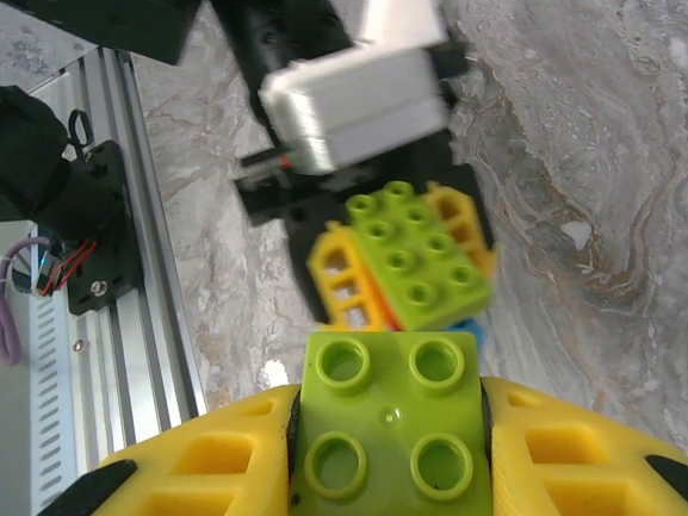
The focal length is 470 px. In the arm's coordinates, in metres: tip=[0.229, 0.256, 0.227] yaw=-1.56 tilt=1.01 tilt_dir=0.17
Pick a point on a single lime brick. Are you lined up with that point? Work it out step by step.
Single lime brick: at (388, 391)
Spot straight below the gripper: (388, 406)
Offset right in the picture: about 0.003 m
Offset up in the picture: about 0.001 m
Picture right, in the arm's axes = (cos(yaw), sin(yaw)) = (cos(-1.56), sin(-1.56)) = (0.011, -1.000)
Picture up, in the arm's axes = (-sin(yaw), cos(yaw)) = (1.000, 0.011)
Move = offset right * picture right + offset up * picture up = 0.003 * (0.011, -1.000) + 0.001 * (1.000, 0.011) = (0.001, -0.003) m
New position = tip + move = (0.229, 0.256) + (0.001, -0.003) = (0.230, 0.253) m
Distance to move = sqrt(0.001^2 + (-0.003)^2) = 0.003 m
Lined up (within 0.02 m)? 0.003 < 0.02, so yes
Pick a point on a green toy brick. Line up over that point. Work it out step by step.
Green toy brick: at (411, 254)
Spot straight below the gripper: (388, 406)
Offset right in the picture: about -0.002 m
Offset up in the picture: about 0.060 m
Picture right, in the arm's axes = (cos(yaw), sin(yaw)) = (cos(-1.56), sin(-1.56)) = (0.011, -1.000)
Picture up, in the arm's axes = (-sin(yaw), cos(yaw)) = (1.000, 0.011)
Move = offset right * picture right + offset up * picture up = -0.002 * (0.011, -1.000) + 0.060 * (1.000, 0.011) = (0.060, 0.003) m
New position = tip + move = (0.229, 0.256) + (0.060, 0.003) = (0.289, 0.259) m
Distance to move = sqrt(0.060^2 + 0.003^2) = 0.060 m
Lined up to begin with (within 0.02 m)? 0.060 >= 0.02, so no
